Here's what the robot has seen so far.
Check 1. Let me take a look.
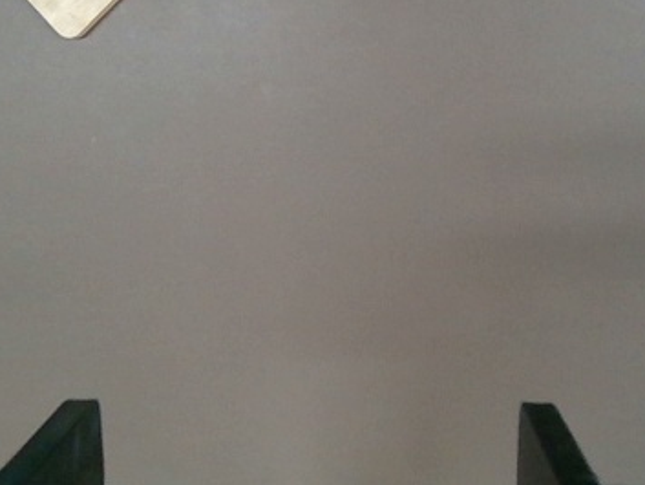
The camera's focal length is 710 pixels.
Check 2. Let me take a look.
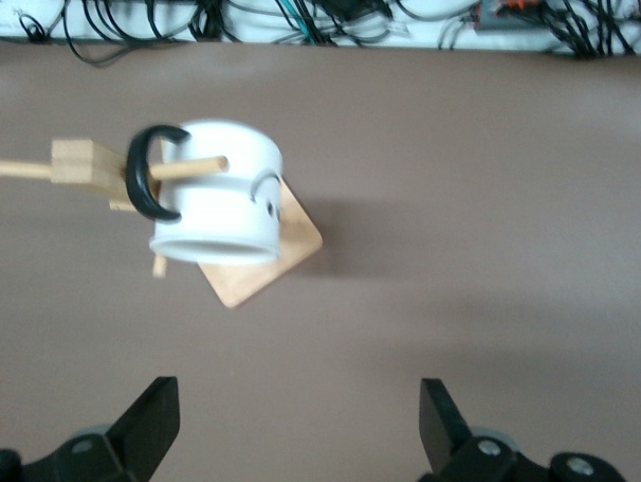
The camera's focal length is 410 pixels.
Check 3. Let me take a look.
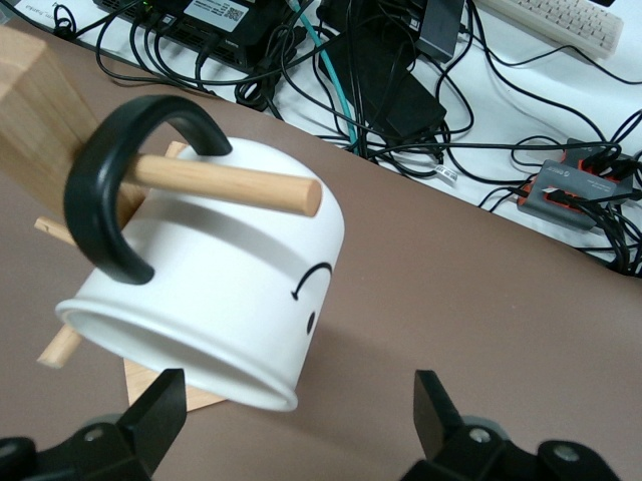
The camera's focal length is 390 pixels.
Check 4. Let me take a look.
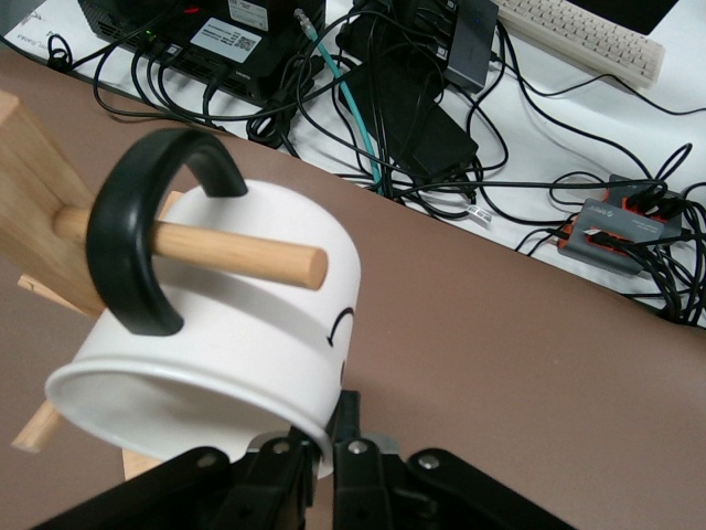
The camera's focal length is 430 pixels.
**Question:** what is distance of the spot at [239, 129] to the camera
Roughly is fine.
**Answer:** Seen from the camera, the spot at [239, 129] lies at a depth of 520 mm.

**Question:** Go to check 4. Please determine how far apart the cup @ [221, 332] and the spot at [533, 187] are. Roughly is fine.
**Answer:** The distance from the cup @ [221, 332] to the spot at [533, 187] is 522 mm.

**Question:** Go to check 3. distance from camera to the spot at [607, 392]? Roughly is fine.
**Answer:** The distance between the camera and the spot at [607, 392] comes out to 426 mm.

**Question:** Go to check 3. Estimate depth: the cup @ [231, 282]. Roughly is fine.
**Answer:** Looking through the camera, the cup @ [231, 282] is about 127 mm away.

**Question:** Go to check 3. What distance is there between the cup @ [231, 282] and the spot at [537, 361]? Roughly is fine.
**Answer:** From the cup @ [231, 282] to the spot at [537, 361] it is 421 mm.

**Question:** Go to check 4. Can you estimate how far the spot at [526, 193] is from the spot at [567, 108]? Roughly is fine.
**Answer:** The real-world distance between the spot at [567, 108] and the spot at [526, 193] is approximately 174 mm.

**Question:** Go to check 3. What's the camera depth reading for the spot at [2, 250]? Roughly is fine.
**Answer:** Measured from the camera, the spot at [2, 250] is 408 mm away.

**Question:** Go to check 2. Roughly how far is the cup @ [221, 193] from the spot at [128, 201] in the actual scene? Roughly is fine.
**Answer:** Measured in 3D, the distance from the cup @ [221, 193] to the spot at [128, 201] is 74 mm.

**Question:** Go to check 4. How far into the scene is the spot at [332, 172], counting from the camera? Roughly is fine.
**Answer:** Along the camera's viewing axis, the spot at [332, 172] is 521 mm out.

